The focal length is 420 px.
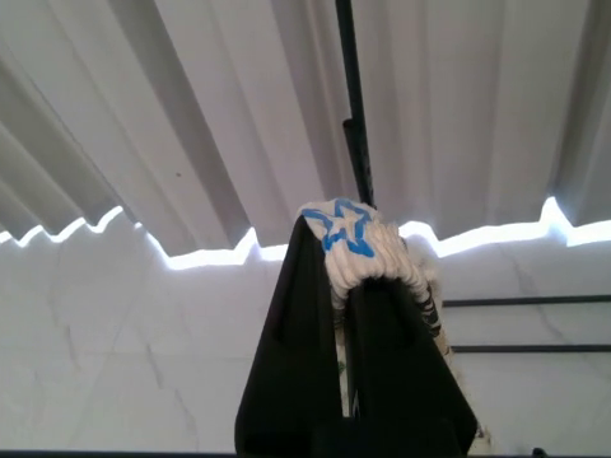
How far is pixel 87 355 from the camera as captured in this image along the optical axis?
139.6 centimetres

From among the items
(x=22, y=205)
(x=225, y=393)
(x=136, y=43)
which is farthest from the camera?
(x=22, y=205)

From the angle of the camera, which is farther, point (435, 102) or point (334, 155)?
point (334, 155)

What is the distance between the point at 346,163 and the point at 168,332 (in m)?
0.814

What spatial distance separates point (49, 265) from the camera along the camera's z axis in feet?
5.550

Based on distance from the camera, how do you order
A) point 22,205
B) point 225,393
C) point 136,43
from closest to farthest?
1. point 136,43
2. point 225,393
3. point 22,205

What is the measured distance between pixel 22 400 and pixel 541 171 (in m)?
1.754

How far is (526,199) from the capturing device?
124.2 cm

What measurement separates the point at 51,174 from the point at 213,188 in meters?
0.732

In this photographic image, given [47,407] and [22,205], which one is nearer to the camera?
[47,407]

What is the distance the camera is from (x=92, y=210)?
1.768 meters

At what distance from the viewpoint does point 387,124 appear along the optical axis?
3.760 feet

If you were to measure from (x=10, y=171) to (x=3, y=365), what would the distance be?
2.422ft

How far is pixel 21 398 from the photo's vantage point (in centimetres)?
133.8

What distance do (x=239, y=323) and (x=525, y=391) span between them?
2.719ft

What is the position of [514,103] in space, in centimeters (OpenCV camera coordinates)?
(51.2, -30.8, 103.1)

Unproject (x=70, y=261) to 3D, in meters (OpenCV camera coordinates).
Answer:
(-0.969, 0.134, 1.678)

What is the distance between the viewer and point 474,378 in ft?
3.588

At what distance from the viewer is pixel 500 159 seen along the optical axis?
1.154m

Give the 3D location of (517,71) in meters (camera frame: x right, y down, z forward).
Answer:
(0.489, -0.364, 0.972)

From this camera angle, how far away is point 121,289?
5.052ft

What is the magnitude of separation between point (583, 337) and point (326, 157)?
849 mm

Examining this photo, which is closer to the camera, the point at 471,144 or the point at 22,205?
the point at 471,144
